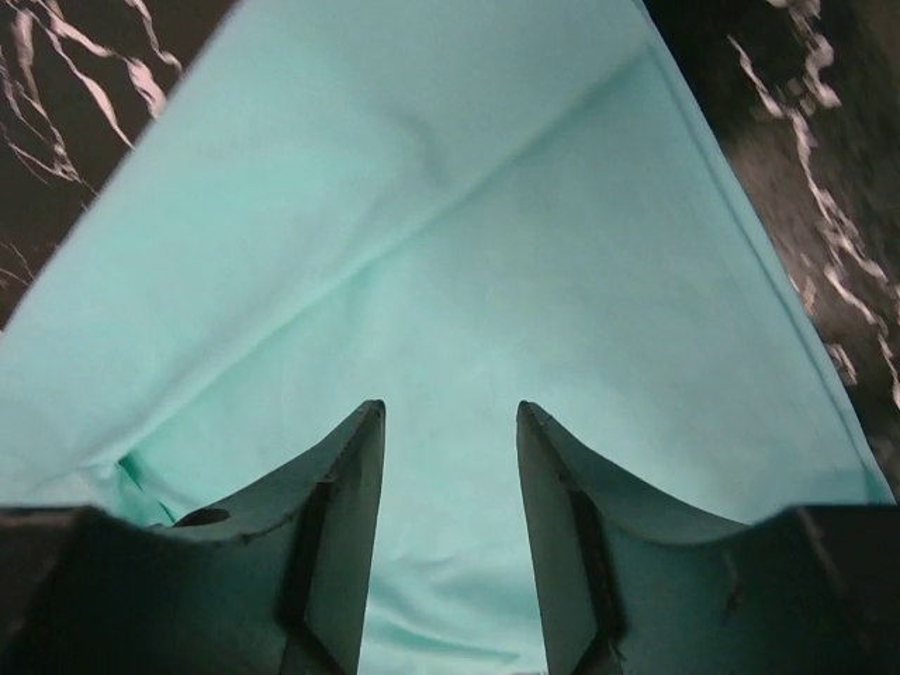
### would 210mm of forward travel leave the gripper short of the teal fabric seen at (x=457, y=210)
Nope.

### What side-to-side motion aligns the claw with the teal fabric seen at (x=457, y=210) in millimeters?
Close to 3mm to the right.

